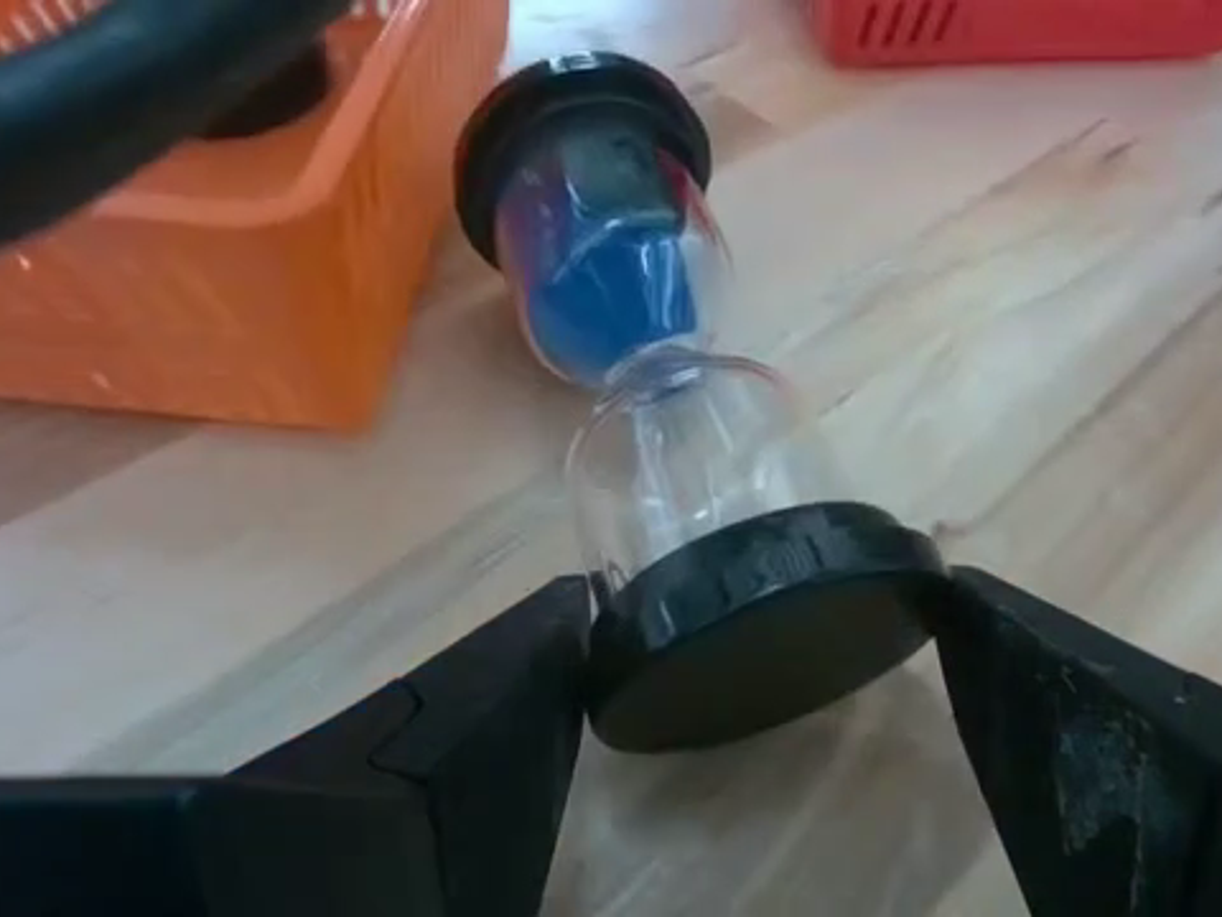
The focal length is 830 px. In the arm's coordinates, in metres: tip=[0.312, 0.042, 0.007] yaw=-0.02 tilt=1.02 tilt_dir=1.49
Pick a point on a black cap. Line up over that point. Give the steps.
Black cap: pixel (770, 615)
Where the gripper would land: (773, 610)
Offset right in the image ≈ -0.004 m
Offset up in the image ≈ -0.009 m
Image right, in the arm's axes = (cos(yaw), sin(yaw)) = (cos(-0.02), sin(-0.02)) = (1.000, -0.020)
Image up, in the arm's axes = (-sin(yaw), cos(yaw)) = (0.020, 1.000)
Move = offset right × image right + offset up × image up = -0.004 × (1.000, -0.020) + (-0.009) × (0.020, 1.000) = (-0.004, -0.009) m
New position = tip + move = (0.312, 0.042) + (-0.004, -0.009) = (0.308, 0.033) m
Length of the move = √((-0.004)² + (-0.009)²) = 0.010 m
Lined up before moving (within 0.02 m)? 0.010 < 0.02, so yes
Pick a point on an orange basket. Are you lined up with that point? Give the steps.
Orange basket: pixel (210, 301)
Where the gripper would land: (773, 610)
Offset right in the image ≈ -0.080 m
Offset up in the image ≈ 0.035 m
Image right, in the arm's axes = (cos(yaw), sin(yaw)) = (cos(-0.02), sin(-0.02)) = (1.000, -0.020)
Image up, in the arm's axes = (-sin(yaw), cos(yaw)) = (0.020, 1.000)
Move = offset right × image right + offset up × image up = -0.080 × (1.000, -0.020) + 0.035 × (0.020, 1.000) = (-0.079, 0.037) m
New position = tip + move = (0.312, 0.042) + (-0.079, 0.037) = (0.233, 0.079) m
Length of the move = √((-0.079)² + 0.037²) = 0.087 m
Lined up (within 0.02 m)? 0.087 ≥ 0.02, so no
